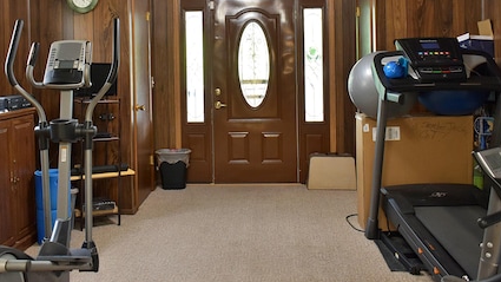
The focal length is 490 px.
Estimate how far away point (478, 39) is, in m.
4.035
